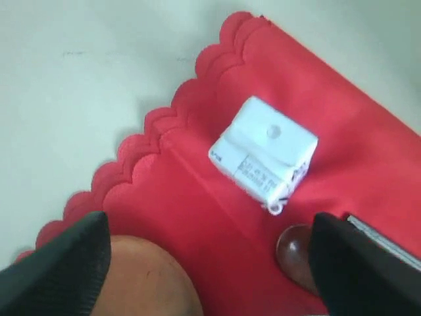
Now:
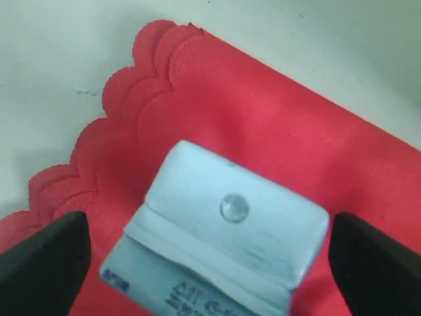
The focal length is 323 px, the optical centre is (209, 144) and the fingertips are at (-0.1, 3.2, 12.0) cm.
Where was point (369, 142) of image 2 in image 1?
[373, 115]
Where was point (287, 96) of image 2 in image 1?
[322, 76]
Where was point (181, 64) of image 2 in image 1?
[252, 46]
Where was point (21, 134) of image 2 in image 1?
[138, 84]
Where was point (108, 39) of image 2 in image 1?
[202, 21]
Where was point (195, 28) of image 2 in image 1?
[265, 20]
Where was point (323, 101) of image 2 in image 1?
[346, 81]
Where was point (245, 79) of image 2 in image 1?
[295, 61]
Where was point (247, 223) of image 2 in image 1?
[278, 139]
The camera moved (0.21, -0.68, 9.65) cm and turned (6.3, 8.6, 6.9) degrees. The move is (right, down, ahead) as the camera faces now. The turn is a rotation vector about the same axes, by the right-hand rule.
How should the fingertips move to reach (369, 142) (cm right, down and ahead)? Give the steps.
Same point in image 1: (373, 115)
Lens distortion: small
Without the rotation = (373, 115) rotated by (-6.3, -8.6, -6.9) degrees = (313, 136)
Parallax in x = 313 - 369 = -56 px
Pixels from centre = 313 - 209 = 104 px
Depth = (focal length · move right - pixels from centre · move ahead) / parallax = (323 · 0.21 - 104 · 9.65) / (-56) = (67.83 - 1003.6) / (-56) = -935.77 / (-56) = 16.7 cm
Right of the camera = (x - centre x) · depth / focal length = (369 - 209) · 16.7 / 323 = 8.3 cm
Down from the camera = (y - centre y) · depth / focal length = (142 - 144) · 16.7 / 323 = -0.1 cm
Offset = (right, down, depth) - fingertips = (8.3, -0.1, 16.7) - (-0.1, 3.2, 12.0) = (8.4, -3.3, 4.7) cm
Between the fingers? no
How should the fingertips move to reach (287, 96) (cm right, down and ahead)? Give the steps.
Same point in image 1: (322, 76)
Lens distortion: small
Without the rotation = (322, 76) rotated by (-6.3, -8.6, -6.9) degrees = (262, 105)
Parallax in x = 262 - 287 = -25 px
Pixels from centre = 262 - 209 = 53 px
Depth = (focal length · move right - pixels from centre · move ahead) / parallax = (323 · 0.21 - 53 · 9.65) / (-25) = (67.83 - 511.45) / (-25) = -443.62 / (-25) = 17.7 cm
Right of the camera = (x - centre x) · depth / focal length = (287 - 209) · 17.7 / 323 = 4.3 cm
Down from the camera = (y - centre y) · depth / focal length = (96 - 144) · 17.7 / 323 = -2.6 cm
Offset = (right, down, depth) - fingertips = (4.3, -2.6, 17.7) - (-0.1, 3.2, 12.0) = (4.4, -5.8, 5.7) cm
Between the fingers? no
